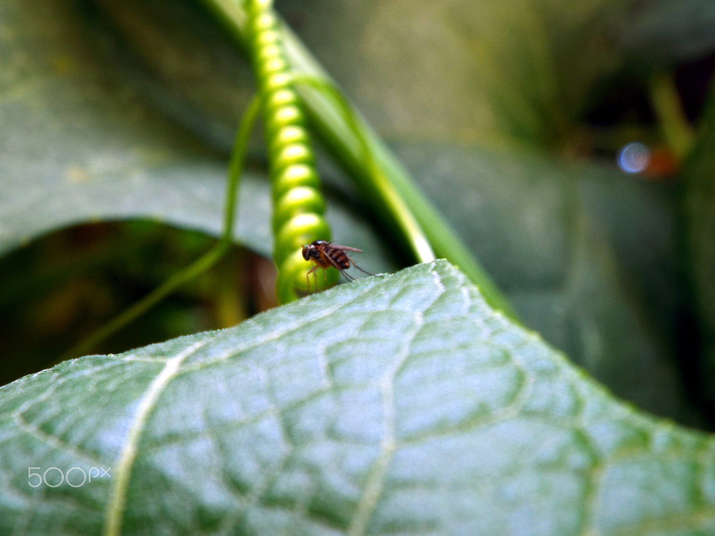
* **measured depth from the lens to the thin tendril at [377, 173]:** 3.0 inches
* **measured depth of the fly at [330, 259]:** 2.5 inches
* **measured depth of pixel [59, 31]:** 3.4 inches
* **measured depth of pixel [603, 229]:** 3.9 inches
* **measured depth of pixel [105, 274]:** 3.7 inches
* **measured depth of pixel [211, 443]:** 1.8 inches
